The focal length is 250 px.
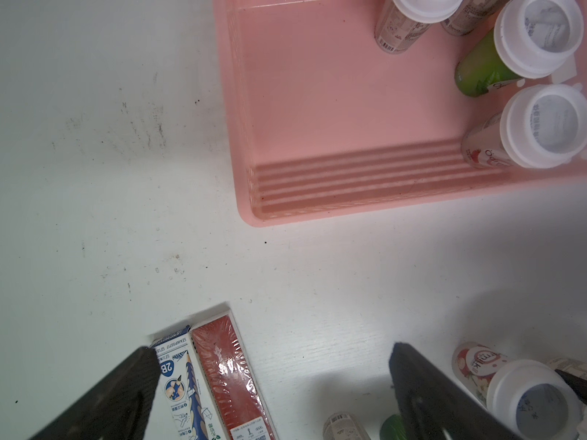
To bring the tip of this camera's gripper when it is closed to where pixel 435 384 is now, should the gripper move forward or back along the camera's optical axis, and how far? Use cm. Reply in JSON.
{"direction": "back", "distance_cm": 2.0}

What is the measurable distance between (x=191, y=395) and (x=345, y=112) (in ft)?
1.135

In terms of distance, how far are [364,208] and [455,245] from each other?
0.168 metres

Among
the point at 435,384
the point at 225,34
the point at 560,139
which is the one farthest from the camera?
the point at 560,139

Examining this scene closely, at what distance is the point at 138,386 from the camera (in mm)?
79

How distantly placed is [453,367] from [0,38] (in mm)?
642

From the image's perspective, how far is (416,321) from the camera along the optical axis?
0.305 m

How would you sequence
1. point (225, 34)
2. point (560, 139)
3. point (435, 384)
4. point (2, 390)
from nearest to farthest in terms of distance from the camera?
1. point (435, 384)
2. point (225, 34)
3. point (560, 139)
4. point (2, 390)

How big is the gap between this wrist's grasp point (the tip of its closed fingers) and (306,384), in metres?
0.238

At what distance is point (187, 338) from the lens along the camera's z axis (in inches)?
10.40

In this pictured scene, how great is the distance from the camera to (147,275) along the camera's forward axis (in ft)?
0.906

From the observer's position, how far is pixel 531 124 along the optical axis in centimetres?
23.4

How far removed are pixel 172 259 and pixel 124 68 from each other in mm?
219

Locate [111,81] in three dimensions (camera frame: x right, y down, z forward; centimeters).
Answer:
(-21.4, -15.2, 27.3)

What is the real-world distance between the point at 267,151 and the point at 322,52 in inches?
5.06

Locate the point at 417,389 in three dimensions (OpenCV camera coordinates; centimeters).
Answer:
(3.9, 5.1, 8.3)

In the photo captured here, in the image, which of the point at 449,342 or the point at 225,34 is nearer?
the point at 225,34

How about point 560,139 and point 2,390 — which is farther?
point 2,390

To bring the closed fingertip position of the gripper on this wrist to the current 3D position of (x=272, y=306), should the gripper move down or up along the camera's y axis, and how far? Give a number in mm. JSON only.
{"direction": "down", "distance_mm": 45}

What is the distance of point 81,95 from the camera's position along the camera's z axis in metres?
0.269

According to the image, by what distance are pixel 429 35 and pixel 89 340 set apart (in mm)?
524

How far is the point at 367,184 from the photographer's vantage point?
0.299 m

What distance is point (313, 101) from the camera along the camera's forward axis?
29.4cm

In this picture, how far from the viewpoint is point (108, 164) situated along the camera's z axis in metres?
0.272

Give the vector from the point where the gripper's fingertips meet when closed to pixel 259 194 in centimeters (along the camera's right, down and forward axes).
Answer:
(-3.3, -7.8, 19.0)

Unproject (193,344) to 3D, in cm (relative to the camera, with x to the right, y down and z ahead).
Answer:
(-11.2, 13.0, 26.8)

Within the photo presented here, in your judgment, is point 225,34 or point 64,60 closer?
point 225,34
